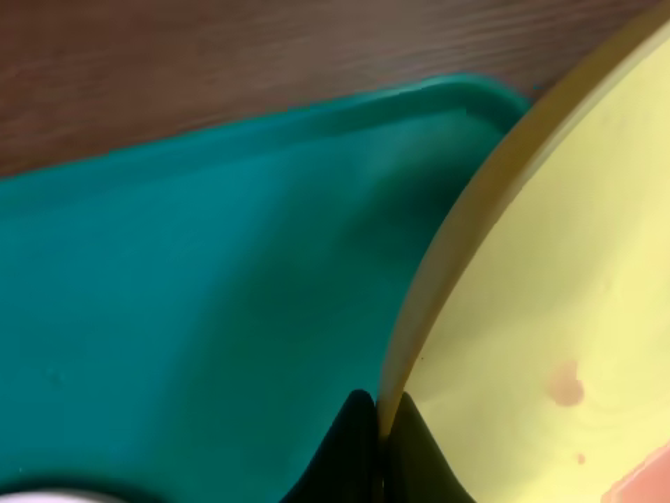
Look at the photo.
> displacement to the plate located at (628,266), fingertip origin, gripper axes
right: 54 millimeters, up: 28 millimeters and forward: 14 millimeters
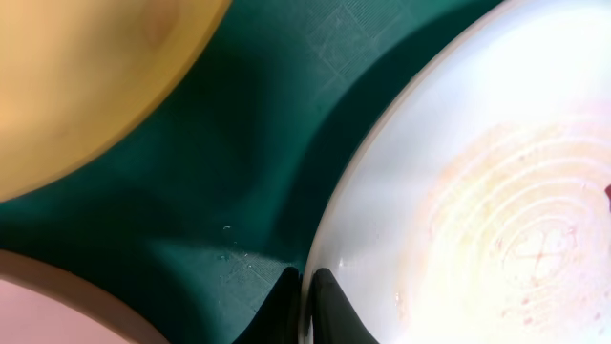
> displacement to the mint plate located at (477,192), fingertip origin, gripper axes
right: 60 millimeters, up: 19 millimeters and forward: 22 millimeters
